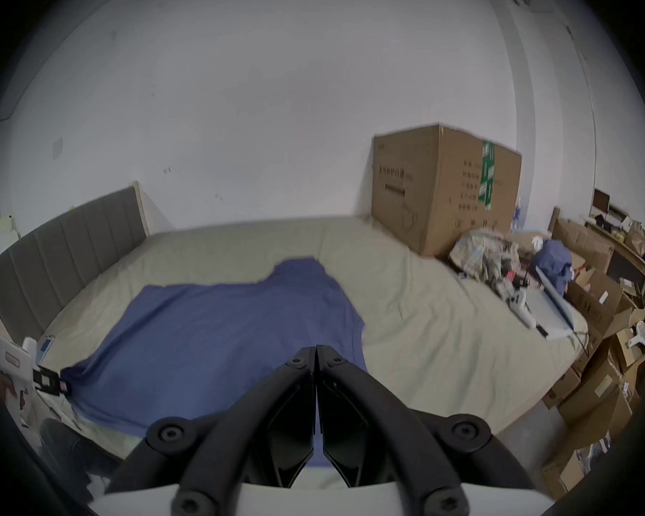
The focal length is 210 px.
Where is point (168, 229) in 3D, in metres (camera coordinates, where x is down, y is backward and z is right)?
(-0.190, -1.124, -1.022)

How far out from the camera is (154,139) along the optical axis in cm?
85.7

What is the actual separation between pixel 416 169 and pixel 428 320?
0.575 meters

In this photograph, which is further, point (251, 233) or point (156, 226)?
point (156, 226)

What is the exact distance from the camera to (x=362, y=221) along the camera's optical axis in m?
1.138

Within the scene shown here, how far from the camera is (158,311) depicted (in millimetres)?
448

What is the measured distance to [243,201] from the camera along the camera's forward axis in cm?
114.2

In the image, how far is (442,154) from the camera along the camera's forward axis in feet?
1.852

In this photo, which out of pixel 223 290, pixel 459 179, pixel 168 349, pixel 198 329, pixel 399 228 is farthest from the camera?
pixel 399 228

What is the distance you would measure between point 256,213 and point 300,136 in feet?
1.704

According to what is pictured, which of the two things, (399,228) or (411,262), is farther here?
(399,228)

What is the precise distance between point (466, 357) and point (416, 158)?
0.704m

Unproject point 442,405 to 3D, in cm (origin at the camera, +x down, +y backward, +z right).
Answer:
(24.5, -24.9, 20.0)

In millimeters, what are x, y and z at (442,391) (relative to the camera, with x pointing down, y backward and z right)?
(232, -274, 211)

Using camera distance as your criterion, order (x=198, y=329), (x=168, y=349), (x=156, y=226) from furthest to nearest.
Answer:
(x=156, y=226) > (x=198, y=329) > (x=168, y=349)

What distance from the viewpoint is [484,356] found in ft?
1.051

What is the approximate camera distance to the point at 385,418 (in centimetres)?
4.9

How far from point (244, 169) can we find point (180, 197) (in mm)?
459

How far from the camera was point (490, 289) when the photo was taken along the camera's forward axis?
1.731ft

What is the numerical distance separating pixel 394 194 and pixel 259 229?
70.5 cm

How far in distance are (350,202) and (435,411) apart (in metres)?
1.160

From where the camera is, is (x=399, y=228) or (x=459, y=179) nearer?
(x=459, y=179)

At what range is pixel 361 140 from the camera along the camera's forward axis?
3.520ft
